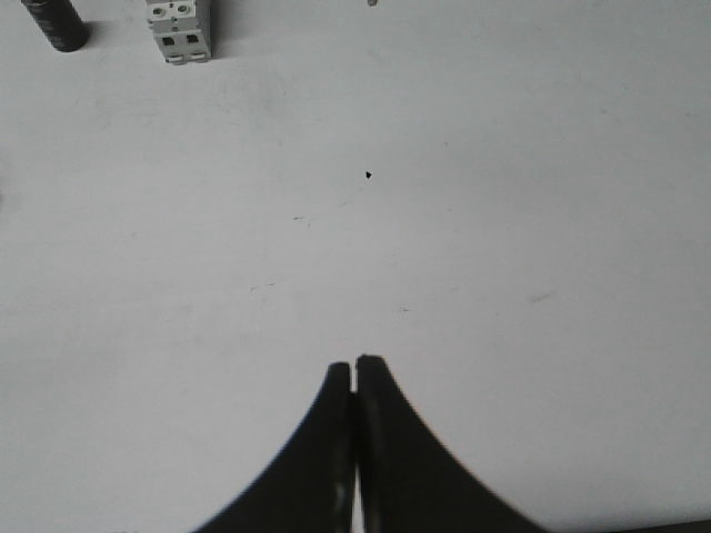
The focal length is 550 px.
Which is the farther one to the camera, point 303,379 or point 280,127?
point 280,127

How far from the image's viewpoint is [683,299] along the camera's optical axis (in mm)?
330

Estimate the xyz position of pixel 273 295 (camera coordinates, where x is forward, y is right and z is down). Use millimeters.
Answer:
(339, -49, 26)

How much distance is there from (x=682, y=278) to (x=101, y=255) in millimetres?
364

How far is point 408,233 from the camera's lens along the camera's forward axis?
355mm

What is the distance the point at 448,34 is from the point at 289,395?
29.9 cm

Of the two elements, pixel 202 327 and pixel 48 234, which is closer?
pixel 202 327

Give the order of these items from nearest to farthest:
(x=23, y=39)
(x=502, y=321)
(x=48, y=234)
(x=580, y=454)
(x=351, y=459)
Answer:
1. (x=351, y=459)
2. (x=580, y=454)
3. (x=502, y=321)
4. (x=48, y=234)
5. (x=23, y=39)

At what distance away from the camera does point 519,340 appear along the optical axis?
1.057ft

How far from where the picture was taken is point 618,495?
0.934 feet

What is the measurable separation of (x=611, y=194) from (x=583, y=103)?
7.7 cm

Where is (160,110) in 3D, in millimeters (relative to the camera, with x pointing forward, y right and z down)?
(406, -141, -106)

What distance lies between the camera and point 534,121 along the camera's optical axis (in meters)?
0.39

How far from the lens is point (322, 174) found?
0.38 m

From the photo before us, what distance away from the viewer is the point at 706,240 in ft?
1.14

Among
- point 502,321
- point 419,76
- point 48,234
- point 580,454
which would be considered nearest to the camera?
point 580,454

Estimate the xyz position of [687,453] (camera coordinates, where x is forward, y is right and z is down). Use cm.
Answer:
(29.3, 17.8, 10.6)

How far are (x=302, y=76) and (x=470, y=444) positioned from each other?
284 millimetres

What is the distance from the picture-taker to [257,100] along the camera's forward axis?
407 mm

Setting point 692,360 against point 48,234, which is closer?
point 692,360

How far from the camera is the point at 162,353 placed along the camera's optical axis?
1.071ft

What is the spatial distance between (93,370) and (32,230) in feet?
0.37

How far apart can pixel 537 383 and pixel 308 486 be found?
0.27m
